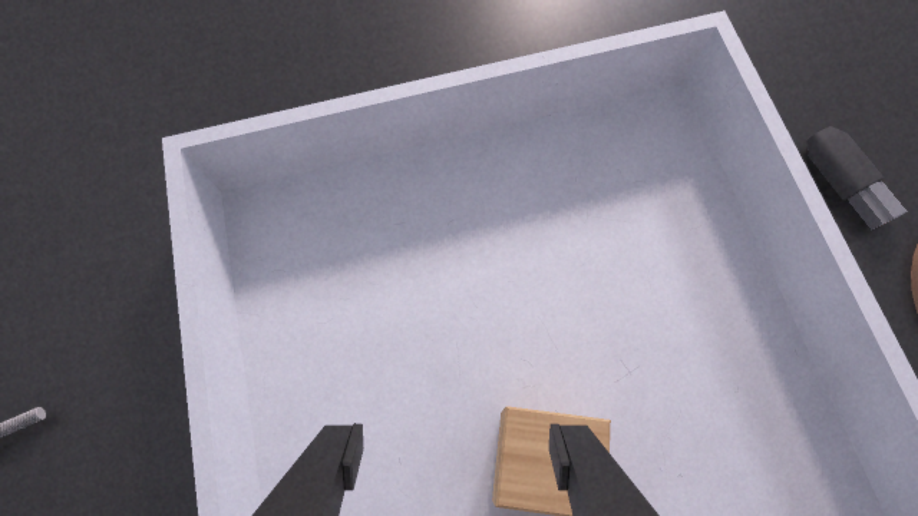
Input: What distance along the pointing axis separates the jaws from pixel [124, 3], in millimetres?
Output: 175 millimetres forward.
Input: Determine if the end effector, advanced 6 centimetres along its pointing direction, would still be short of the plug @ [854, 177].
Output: Yes
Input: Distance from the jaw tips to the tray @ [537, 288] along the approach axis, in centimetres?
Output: About 8.2 centimetres, forward only.
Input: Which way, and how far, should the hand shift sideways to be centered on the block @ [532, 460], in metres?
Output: My estimate is 0.023 metres right.
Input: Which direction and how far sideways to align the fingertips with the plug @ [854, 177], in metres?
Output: Should be 0.155 metres right.
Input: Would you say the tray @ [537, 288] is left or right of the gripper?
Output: Looks like right.
